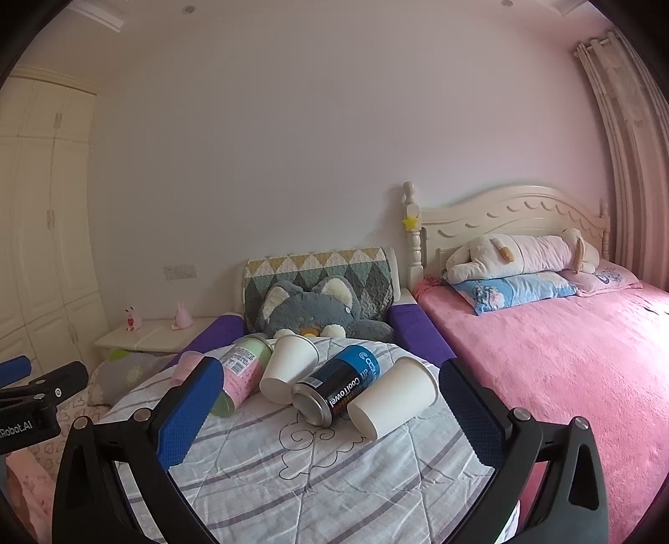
<question>Report the depth value at the point at (511, 283). (Unit: mm) Answer in a sentence.</question>
<answer>I'd say 903 millimetres.</answer>
<question>Which one is closer to the lens, the can near (338, 383) or the point at (209, 339), in this image? Answer in a sentence.</question>
<answer>Pretty sure it's the can near (338, 383).</answer>
<question>What is the depth value of the point at (174, 332) in mm? Answer in a sentence.</question>
<answer>Its depth is about 1226 millimetres.</answer>
<question>distance camera the point at (433, 261)
(Unit: mm) Tell me briefly.</question>
<answer>1209 millimetres, roughly.</answer>
<question>what depth is the point at (292, 339) at
(Unit: mm) Tell me briefly.</question>
<answer>Around 372 millimetres.</answer>
